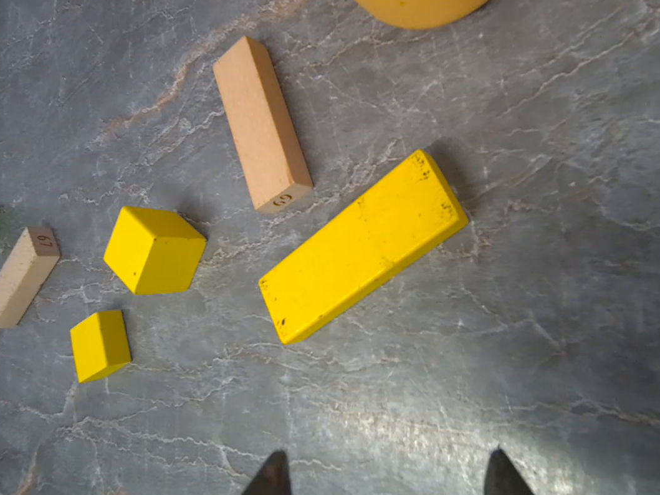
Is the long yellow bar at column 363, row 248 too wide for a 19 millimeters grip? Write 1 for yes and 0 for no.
1
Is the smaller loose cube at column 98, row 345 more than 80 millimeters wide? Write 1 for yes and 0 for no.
0
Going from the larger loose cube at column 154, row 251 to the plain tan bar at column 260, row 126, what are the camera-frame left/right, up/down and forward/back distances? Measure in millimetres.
53 right, 52 up, 9 back
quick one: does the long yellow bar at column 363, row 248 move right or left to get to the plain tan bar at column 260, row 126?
left
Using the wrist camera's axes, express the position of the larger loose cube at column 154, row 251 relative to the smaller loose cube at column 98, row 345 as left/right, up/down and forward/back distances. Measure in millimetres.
52 right, 50 up, 37 back
